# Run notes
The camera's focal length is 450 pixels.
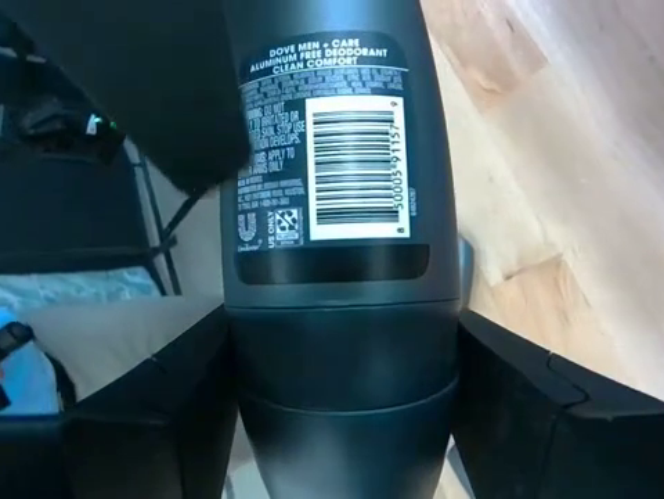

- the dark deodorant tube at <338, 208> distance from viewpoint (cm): 7
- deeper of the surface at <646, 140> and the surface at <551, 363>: surface at <646, 140>
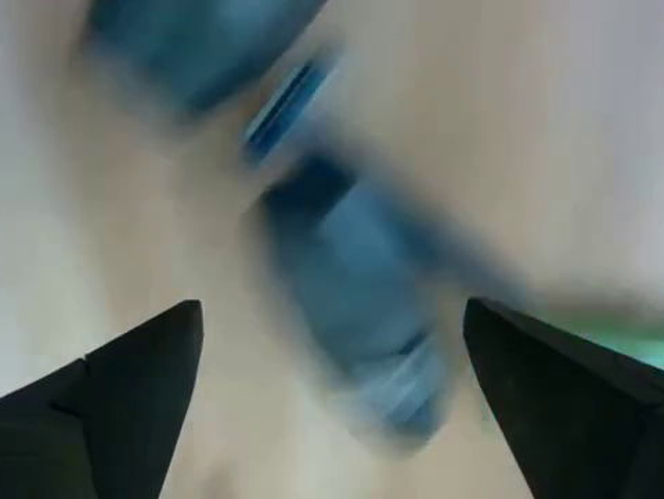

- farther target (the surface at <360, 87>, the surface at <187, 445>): surface at <187, 445>
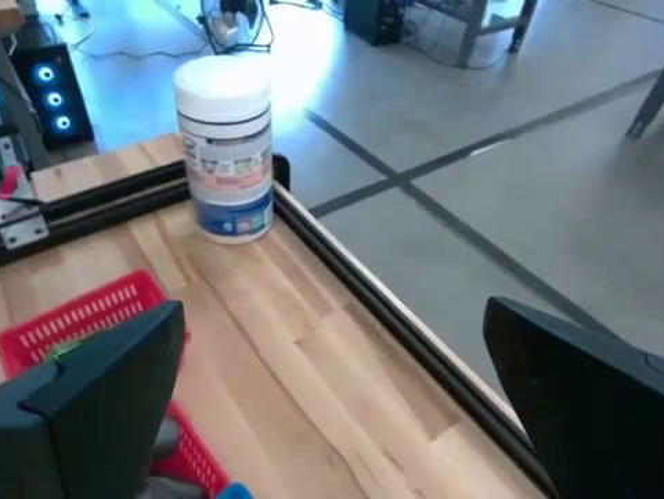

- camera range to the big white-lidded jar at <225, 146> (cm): 48
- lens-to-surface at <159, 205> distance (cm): 63
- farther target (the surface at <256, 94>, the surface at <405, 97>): surface at <405, 97>
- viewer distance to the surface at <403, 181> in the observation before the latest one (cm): 15
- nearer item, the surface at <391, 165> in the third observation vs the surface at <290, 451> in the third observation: surface at <290, 451> in the third observation
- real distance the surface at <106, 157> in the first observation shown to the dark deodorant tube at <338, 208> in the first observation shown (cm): 70
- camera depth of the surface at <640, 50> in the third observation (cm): 375
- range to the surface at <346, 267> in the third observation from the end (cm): 7
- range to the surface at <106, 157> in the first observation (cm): 66
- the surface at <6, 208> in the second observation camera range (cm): 14
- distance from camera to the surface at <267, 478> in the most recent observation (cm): 39
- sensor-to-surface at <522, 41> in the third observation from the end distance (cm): 26
